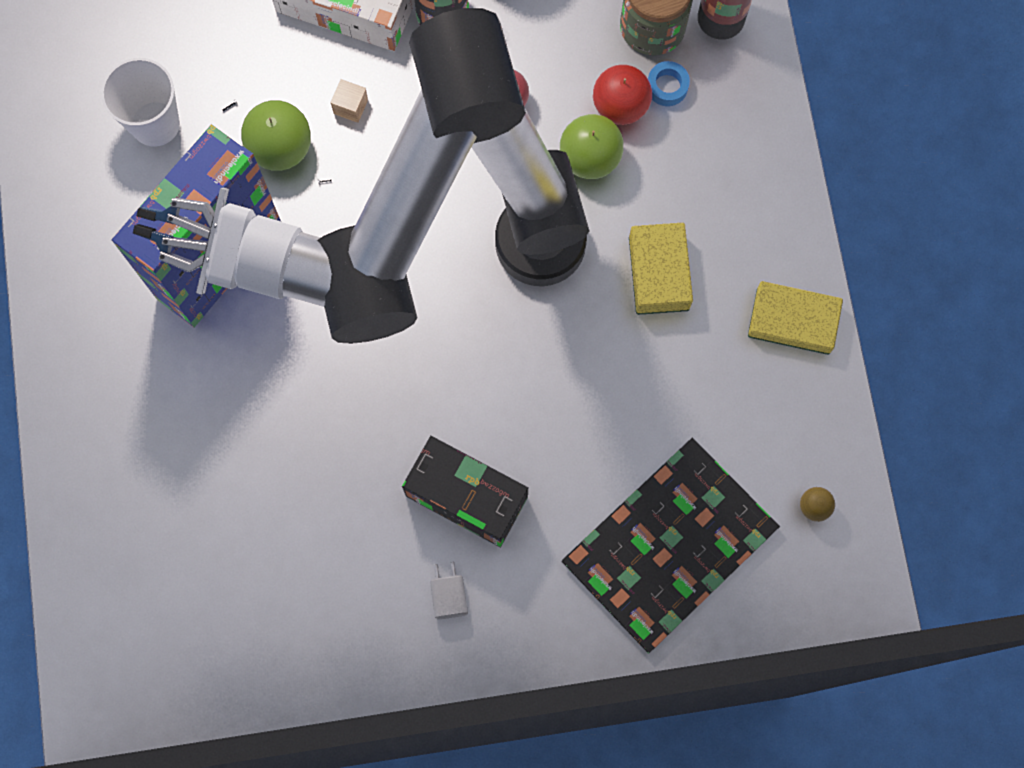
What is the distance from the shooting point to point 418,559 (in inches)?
69.39

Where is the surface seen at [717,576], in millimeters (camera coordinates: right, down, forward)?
(232, 218, 1745)

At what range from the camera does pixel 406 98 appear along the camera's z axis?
6.224 feet

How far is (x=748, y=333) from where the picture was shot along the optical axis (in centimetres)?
182.2

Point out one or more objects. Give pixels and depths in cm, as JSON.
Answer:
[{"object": "ball", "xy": [817, 504], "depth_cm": 173.9}, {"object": "sponge", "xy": [795, 317], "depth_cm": 180.4}]

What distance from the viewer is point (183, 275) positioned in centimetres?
169.4

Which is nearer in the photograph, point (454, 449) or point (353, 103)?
point (454, 449)

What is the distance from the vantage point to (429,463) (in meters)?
1.717

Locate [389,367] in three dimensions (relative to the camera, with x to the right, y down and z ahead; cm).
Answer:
(-14.4, -1.9, 181.6)

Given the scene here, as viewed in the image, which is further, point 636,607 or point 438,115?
point 636,607

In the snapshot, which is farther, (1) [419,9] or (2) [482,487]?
(1) [419,9]

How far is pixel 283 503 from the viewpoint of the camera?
177.8 cm

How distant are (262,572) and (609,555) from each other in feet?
1.298

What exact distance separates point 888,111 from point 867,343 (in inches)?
18.05

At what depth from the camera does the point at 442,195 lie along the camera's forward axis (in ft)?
4.582

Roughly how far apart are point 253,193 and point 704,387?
0.565 metres

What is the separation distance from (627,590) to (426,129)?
63.3 cm

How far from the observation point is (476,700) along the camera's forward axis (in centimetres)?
123.6
